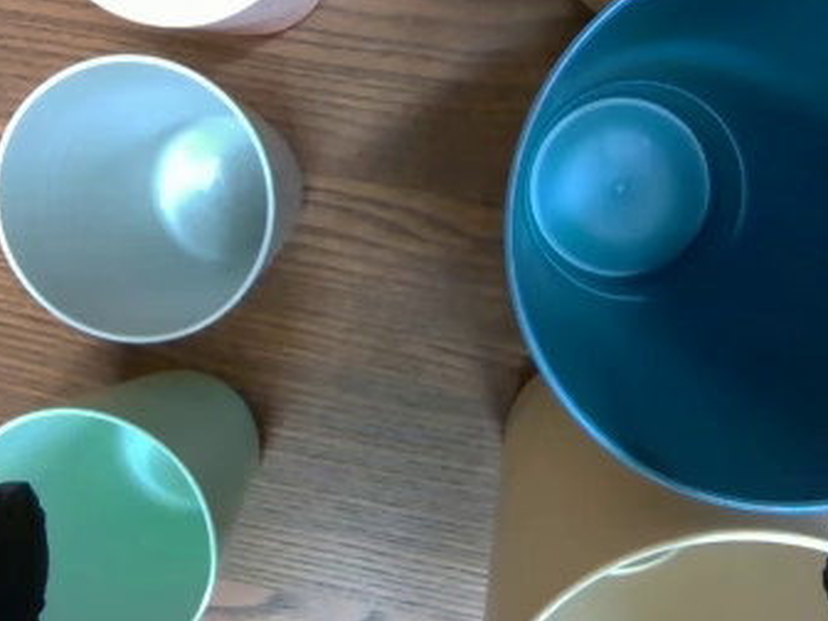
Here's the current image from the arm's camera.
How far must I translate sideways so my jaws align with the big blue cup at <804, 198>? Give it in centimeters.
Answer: Maybe 9.8 centimeters right.
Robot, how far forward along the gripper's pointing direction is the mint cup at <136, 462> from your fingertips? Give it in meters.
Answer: 0.165 meters from the fingertips.
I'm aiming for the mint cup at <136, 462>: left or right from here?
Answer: Left for the mint cup at <136, 462>.
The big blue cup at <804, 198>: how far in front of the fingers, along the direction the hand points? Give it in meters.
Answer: 0.128 meters more.
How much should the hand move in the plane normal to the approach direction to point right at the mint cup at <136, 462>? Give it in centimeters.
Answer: Move the gripper 11.7 centimeters left and 13.7 centimeters down.
